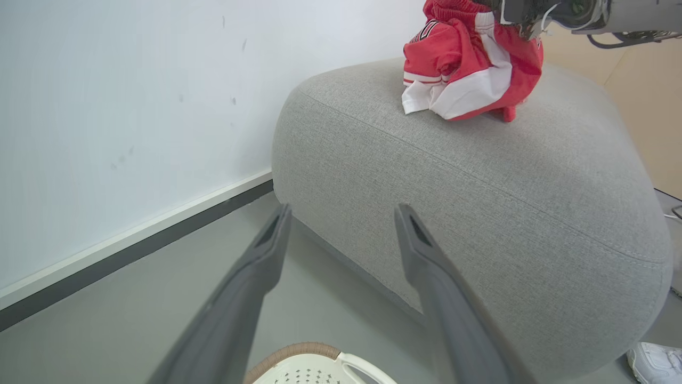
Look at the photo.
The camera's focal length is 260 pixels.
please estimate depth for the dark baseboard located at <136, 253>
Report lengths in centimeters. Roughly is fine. 46
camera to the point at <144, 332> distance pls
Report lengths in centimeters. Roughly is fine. 38
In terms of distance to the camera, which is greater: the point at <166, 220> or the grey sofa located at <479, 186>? point at <166, 220>
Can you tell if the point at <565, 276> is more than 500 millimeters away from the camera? No
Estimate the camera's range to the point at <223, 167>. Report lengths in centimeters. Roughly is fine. 52
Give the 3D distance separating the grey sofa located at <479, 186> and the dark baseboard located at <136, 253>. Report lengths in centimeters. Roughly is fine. 56
